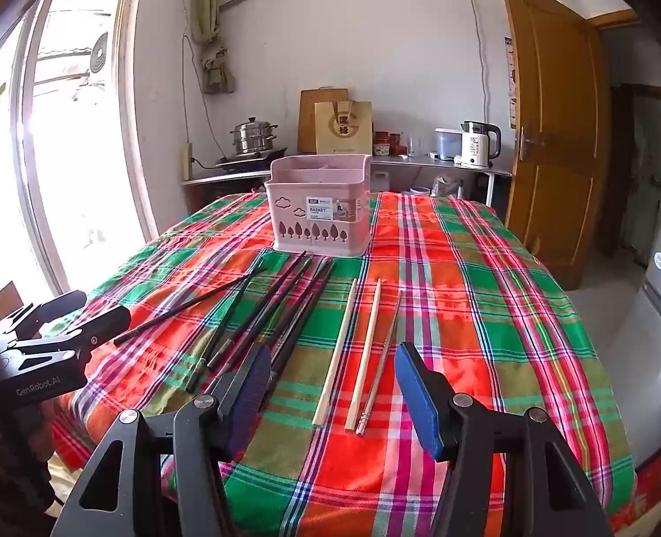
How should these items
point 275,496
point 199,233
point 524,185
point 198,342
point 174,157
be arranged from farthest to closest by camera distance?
1. point 174,157
2. point 524,185
3. point 199,233
4. point 198,342
5. point 275,496

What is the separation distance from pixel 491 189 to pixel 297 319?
1294mm

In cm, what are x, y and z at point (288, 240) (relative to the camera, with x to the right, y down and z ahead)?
(-6.6, -4.4, 42.0)

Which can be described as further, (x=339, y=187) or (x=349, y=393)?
(x=339, y=187)

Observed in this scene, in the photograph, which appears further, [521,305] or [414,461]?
[521,305]

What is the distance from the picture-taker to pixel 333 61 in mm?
1368

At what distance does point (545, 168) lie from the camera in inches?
40.54

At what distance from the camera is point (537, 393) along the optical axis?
0.536 ft

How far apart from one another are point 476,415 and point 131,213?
1.71 m

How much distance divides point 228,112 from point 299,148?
0.64 m

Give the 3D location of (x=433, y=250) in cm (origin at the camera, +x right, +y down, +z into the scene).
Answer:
(16.0, -3.0, 39.9)

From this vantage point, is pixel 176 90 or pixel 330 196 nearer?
pixel 330 196

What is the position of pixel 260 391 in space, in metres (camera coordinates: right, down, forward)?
(-0.027, 0.047, 0.094)

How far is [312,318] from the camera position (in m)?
0.28

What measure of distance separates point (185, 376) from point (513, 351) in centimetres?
31.6

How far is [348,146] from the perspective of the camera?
4.559 feet

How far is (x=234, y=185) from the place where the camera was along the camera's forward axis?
154.6 cm

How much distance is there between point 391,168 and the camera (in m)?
1.59

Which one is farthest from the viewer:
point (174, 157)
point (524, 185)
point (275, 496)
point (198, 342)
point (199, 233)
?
point (174, 157)

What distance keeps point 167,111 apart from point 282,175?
4.539ft

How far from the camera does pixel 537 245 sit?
1.26 metres

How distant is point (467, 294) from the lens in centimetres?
29.5

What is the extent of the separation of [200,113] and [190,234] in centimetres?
142.5
